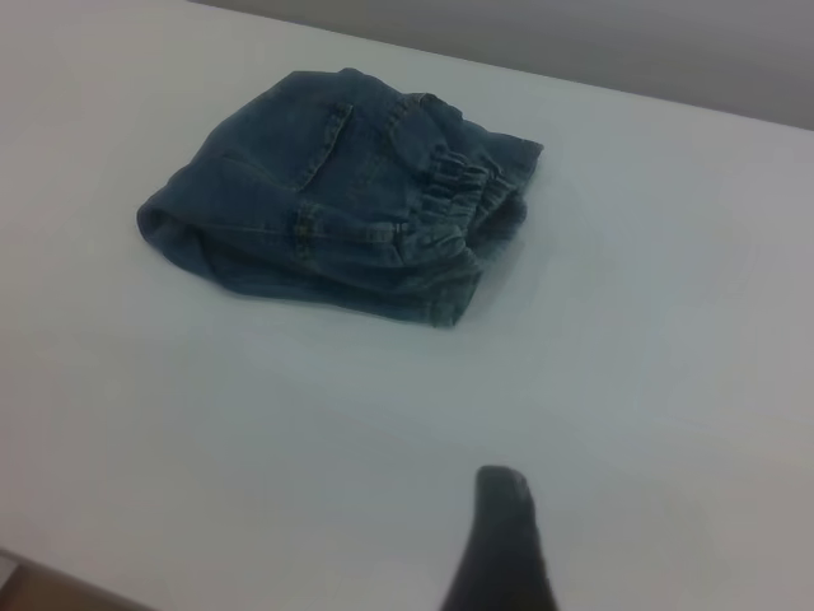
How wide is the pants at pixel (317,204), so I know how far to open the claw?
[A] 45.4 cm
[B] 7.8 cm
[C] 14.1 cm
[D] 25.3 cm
[D]
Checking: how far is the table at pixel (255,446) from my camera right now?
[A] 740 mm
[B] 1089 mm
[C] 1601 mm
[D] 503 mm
[D]
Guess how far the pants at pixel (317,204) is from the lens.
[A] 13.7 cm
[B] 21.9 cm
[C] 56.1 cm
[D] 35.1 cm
[C]
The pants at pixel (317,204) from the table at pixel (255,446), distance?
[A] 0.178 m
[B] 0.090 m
[A]
